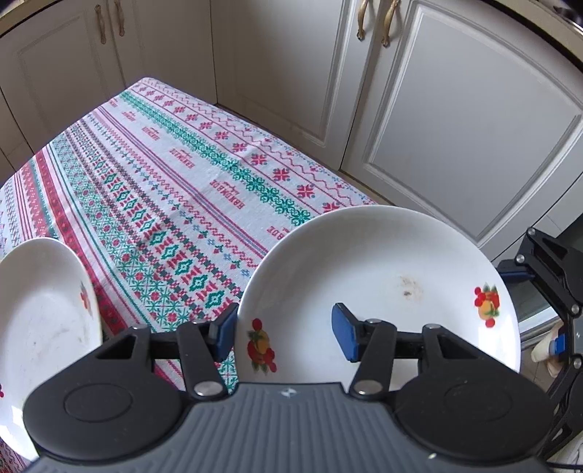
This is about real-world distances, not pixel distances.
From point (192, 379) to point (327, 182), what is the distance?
0.208m

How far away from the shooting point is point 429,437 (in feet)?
0.130

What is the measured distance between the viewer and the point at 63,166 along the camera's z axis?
0.792 ft

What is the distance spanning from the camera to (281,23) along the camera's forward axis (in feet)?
1.934

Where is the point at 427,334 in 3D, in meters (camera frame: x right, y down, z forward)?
(0.052, 0.034, 0.088)

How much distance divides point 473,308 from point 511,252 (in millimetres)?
689

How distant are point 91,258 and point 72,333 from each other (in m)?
0.067

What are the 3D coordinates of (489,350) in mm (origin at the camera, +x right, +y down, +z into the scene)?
(128, 68, 128)

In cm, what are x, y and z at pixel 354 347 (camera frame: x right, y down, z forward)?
(2.7, 4.3, 10.5)

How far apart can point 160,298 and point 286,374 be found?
0.340ft

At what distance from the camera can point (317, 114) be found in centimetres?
77.3

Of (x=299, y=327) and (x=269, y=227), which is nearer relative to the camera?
(x=299, y=327)

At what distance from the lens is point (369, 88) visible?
59.9cm

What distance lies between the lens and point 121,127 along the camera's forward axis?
27.5cm

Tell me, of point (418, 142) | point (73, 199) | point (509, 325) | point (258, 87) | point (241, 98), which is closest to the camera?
point (509, 325)

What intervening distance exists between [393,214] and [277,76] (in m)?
0.797

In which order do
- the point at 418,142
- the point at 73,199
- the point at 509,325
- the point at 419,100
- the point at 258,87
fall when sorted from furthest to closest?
the point at 258,87 > the point at 418,142 > the point at 419,100 > the point at 73,199 > the point at 509,325

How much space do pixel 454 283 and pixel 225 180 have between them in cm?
20.4

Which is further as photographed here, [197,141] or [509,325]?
[197,141]

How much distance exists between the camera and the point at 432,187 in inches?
26.71

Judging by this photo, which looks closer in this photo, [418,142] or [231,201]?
[231,201]

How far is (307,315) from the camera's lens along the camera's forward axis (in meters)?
0.159

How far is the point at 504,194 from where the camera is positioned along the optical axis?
52.2 cm
